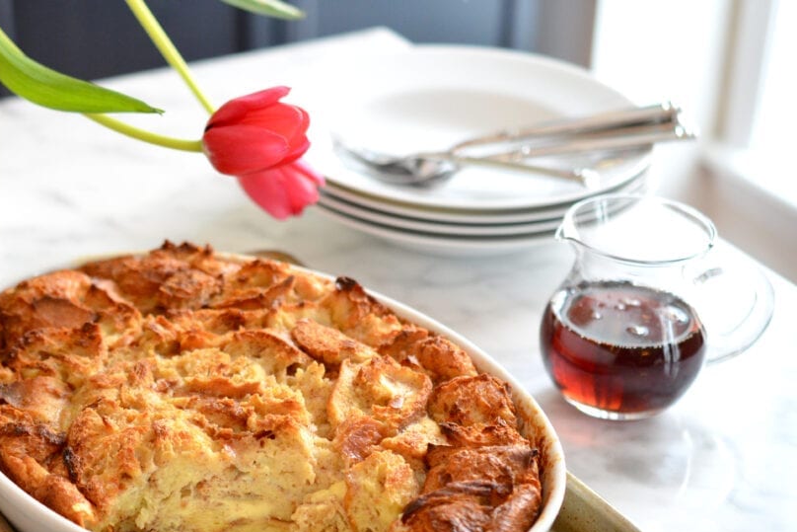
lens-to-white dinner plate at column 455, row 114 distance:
43.6 inches
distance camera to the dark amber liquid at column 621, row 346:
31.6 inches
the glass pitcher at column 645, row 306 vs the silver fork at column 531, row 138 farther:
The silver fork
